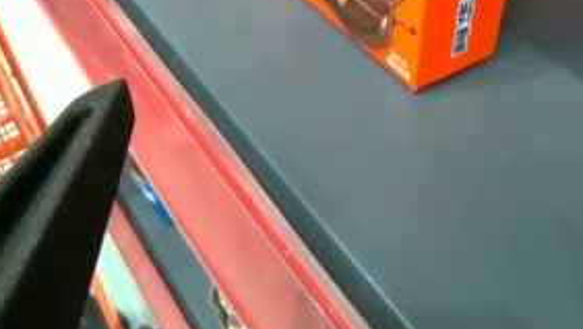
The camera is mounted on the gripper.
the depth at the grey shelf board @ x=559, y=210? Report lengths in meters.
Maybe 0.225m.
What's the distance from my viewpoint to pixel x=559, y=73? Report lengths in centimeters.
The depth is 26.9cm.
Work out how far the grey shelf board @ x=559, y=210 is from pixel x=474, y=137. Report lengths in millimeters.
Around 42mm, point to point.
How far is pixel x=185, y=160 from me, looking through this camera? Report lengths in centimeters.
It's 27.8cm away.
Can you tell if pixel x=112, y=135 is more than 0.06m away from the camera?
Yes
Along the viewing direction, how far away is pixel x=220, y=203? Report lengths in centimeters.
About 25.8cm from the camera.
